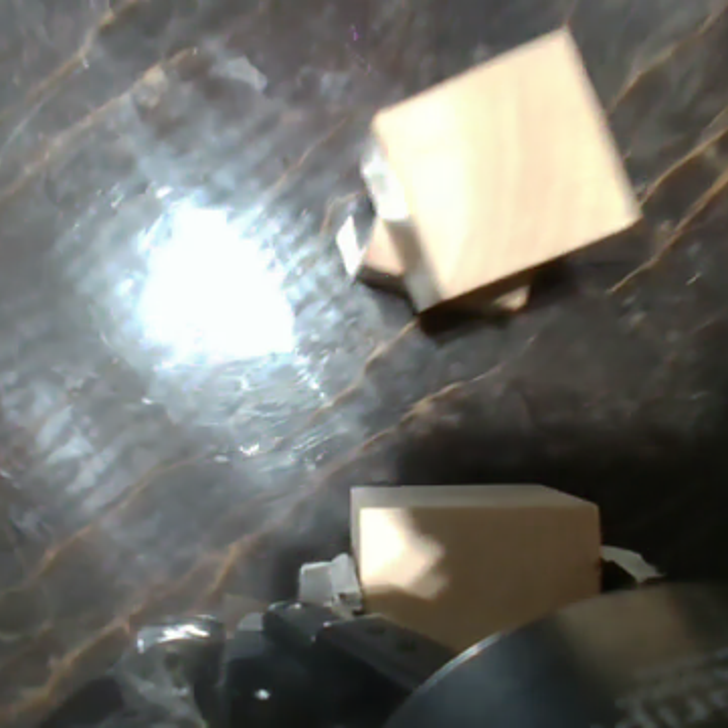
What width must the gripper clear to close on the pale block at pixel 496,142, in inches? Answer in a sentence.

From the image, the width of the pale block at pixel 496,142 is estimated at 2.0 inches.

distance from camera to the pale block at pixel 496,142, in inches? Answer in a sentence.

The distance between the camera and the pale block at pixel 496,142 comes out to 8.5 inches.

